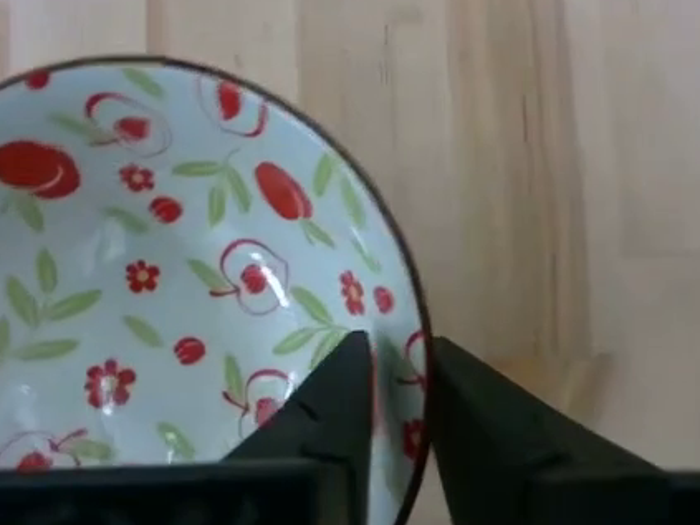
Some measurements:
Input: I'd like to know the distance between point 548,115 and point 624,353. Use inches. A rough figure will do. Format: JSON
Output: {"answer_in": 3}
Input: Tell me the distance between the camera and point 624,353. Use inches. A rough figure will do. Format: JSON
Output: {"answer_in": 7}
Input: Has point 548,115 got more than 10 inches of space between it and the camera? Format: JSON
Output: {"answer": false}
Input: closest to cam between point 297,366 and point 606,68? Format: JSON
Output: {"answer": "point 297,366"}
Input: Range to point 201,332 in inches? A rough figure will do. Format: JSON
Output: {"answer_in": 5}
Input: What's the camera's distance to point 101,161 in inches? A rough figure will do. Format: JSON
Output: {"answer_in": 5}
